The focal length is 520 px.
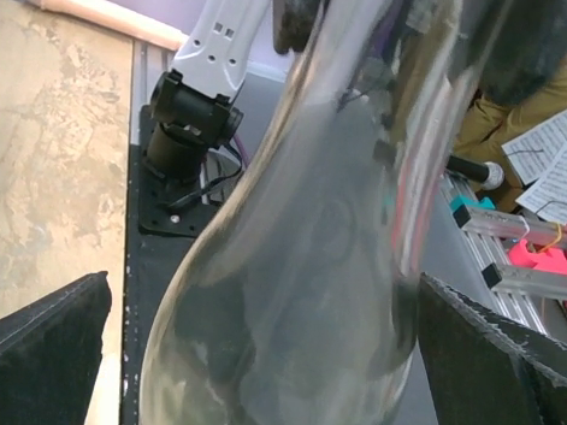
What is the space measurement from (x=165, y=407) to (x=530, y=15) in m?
0.110

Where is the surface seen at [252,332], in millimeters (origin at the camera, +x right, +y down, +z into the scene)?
(-6, 25, 107)

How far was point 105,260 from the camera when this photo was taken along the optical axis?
0.494 meters

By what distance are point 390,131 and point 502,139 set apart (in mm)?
2159

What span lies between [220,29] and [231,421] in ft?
1.319

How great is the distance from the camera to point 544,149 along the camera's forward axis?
1863mm

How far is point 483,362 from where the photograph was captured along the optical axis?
0.098m

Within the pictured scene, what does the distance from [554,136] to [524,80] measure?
6.666 ft

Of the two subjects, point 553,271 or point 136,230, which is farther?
point 553,271

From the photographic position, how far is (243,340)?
0.109 metres

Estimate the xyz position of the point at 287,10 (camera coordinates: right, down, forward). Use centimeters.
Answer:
(0.1, -2.9, 7.4)

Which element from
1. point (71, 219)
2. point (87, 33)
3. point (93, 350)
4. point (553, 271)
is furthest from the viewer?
point (553, 271)

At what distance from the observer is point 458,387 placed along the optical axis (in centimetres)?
11.2

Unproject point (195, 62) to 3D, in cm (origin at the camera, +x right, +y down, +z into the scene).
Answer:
(-8.1, -14.0, 47.7)

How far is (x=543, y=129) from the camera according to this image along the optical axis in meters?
1.898

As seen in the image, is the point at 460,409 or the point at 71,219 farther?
the point at 71,219

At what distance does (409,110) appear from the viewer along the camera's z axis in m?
0.083

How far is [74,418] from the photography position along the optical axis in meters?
0.124

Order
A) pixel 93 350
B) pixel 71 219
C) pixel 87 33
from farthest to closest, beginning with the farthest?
1. pixel 87 33
2. pixel 71 219
3. pixel 93 350

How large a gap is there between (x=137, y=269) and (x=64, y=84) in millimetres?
271

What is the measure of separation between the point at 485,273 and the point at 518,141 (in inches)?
55.38

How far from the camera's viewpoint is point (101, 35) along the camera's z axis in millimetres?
720

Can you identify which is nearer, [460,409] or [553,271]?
[460,409]
